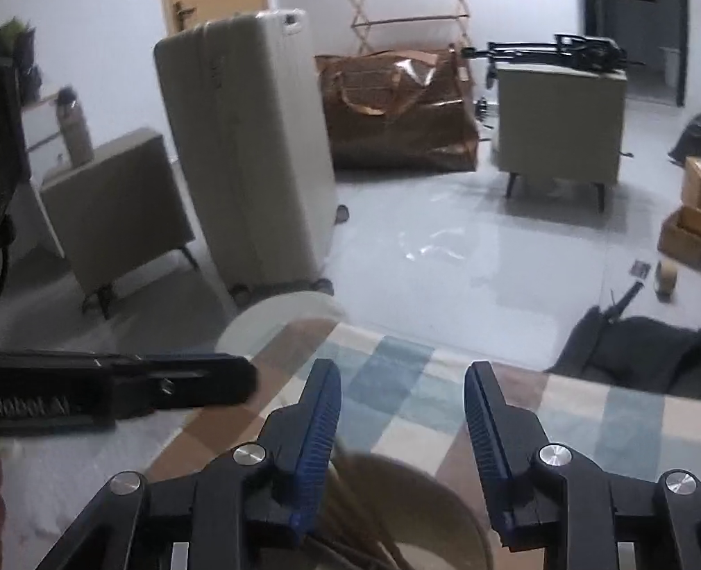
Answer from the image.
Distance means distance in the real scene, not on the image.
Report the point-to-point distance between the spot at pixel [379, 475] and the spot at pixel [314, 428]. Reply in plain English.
Straight line: 84 mm.
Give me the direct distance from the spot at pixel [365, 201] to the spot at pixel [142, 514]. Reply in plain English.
~1566 mm
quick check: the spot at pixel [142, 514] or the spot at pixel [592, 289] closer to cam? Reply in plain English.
The spot at pixel [142, 514] is closer to the camera.
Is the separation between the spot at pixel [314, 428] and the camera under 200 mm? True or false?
true
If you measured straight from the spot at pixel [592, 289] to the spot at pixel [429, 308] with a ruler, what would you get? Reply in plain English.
435 mm
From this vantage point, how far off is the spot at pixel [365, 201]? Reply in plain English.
Its depth is about 1593 mm.
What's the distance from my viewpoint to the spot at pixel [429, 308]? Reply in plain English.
I'd say 1062 mm.
